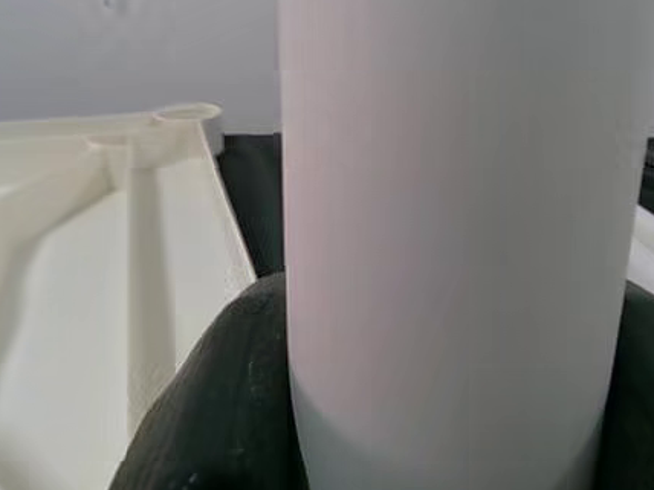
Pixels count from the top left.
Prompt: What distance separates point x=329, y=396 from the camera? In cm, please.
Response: I'd say 6.1 centimetres.

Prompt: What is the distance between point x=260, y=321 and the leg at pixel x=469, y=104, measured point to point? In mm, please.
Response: Somewhere around 35 millimetres.

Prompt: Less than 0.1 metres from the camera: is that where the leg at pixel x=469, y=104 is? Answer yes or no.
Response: yes

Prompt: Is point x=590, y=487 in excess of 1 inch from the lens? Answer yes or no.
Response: yes

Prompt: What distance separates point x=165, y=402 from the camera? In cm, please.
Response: It's 6.5 centimetres away.

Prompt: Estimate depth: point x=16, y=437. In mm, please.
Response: The camera is 213 millimetres from point x=16, y=437.

